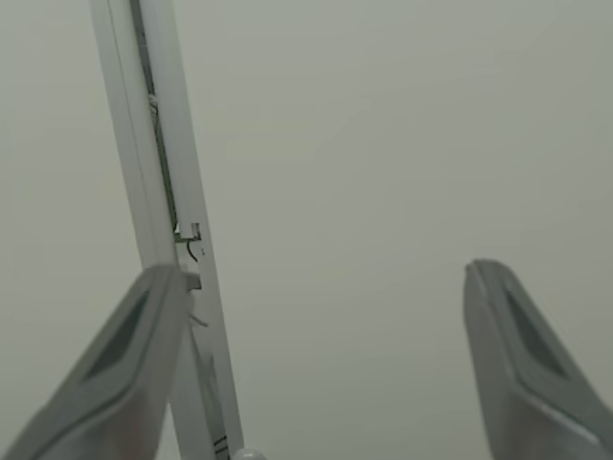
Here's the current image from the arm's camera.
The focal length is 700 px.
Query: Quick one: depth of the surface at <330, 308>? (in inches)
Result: 28.6 inches
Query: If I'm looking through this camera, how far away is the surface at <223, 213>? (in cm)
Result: 71.0 centimeters
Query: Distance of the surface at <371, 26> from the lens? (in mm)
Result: 664 millimeters
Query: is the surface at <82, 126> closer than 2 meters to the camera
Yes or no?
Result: yes
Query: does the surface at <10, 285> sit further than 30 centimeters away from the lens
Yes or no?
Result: yes
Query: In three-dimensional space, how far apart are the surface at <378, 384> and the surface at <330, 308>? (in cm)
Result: 9.9 centimeters
